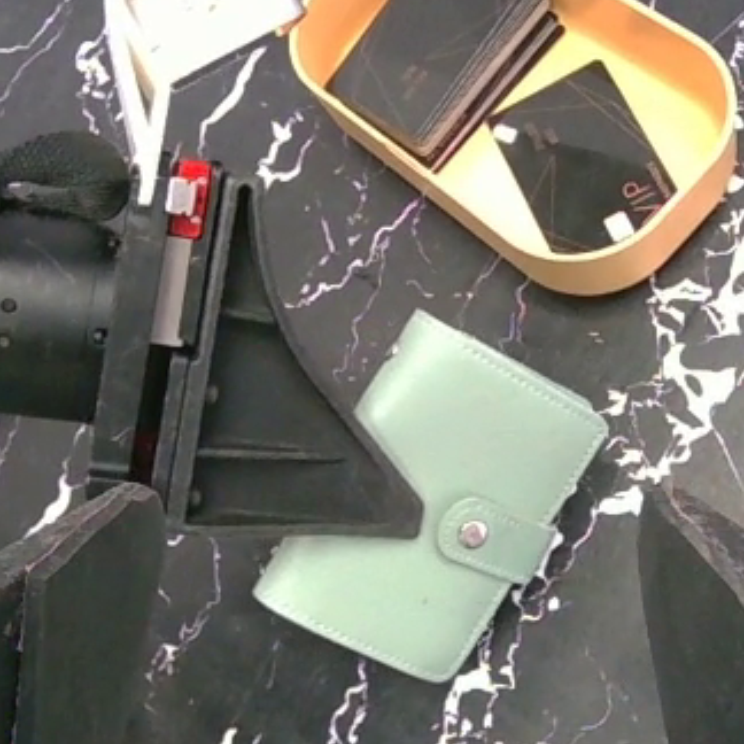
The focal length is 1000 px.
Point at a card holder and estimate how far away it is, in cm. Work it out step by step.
Location: (490, 437)
Edges: (356, 651), (518, 365)
Size in the image = √((518 − 356)² + (651 − 365)²) = 329 px
True size ≈ 10.4 cm
Depth = focal length × true size / size in the image = 1000 × 10.4 / 329 = 31.6 cm
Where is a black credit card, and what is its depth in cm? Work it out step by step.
Location: (570, 138)
Edges: (527, 196), (642, 129)
Size in the image = √((642 − 527)² + (196 − 129)²) = 133 px
True size ≈ 5.2 cm
Depth = focal length × true size / size in the image = 1000 × 5.2 / 133 = 39.1 cm
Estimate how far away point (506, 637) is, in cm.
36.1
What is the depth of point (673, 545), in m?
0.12
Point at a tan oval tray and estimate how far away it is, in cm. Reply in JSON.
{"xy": [671, 72], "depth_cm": 39.0}
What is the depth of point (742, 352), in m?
0.36
